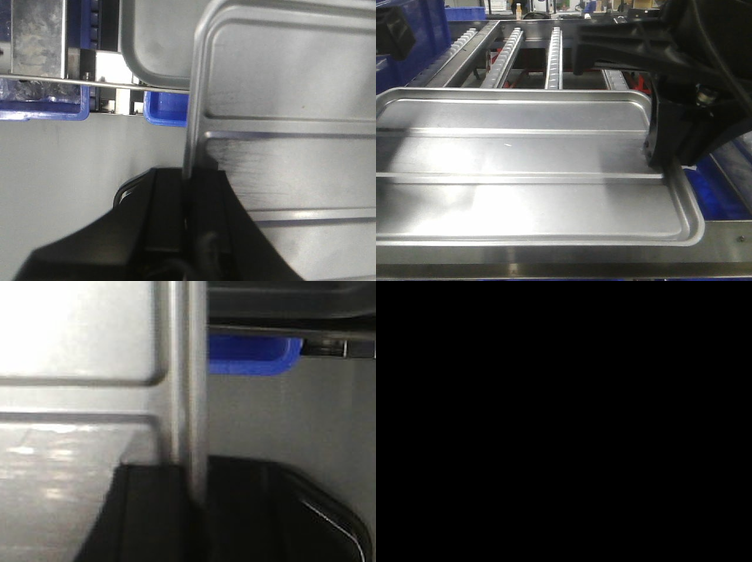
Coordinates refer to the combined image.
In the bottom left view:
The 3D distance between the surface at (23, 439) and the surface at (106, 361) comes to 1 inch.
The depth of the surface at (97, 357) is 5 inches.
The surface at (127, 430) is at a depth of 5 inches.
Seen from the camera, the surface at (23, 439) lies at a depth of 5 inches.
The surface at (375, 515) has a depth from the camera of 38 inches.
distance from the surface at (375, 515) to the surface at (165, 508) is roughly 36 inches
